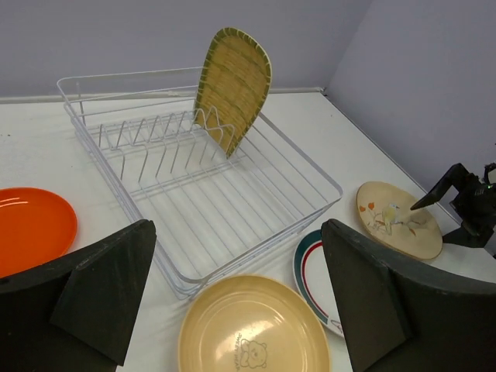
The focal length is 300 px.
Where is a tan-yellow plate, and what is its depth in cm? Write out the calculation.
Pixel: (249, 323)
Opposite edges: (183, 323), (319, 323)
Apparent size = 319 - 183 = 136 px
Actual size: about 18.8 cm
Distance from the camera = focal length * actual size / apparent size = 300 * 18.8 / 136 = 41.5 cm
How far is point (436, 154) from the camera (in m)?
0.797
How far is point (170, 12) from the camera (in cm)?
62.0
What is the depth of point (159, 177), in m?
0.547
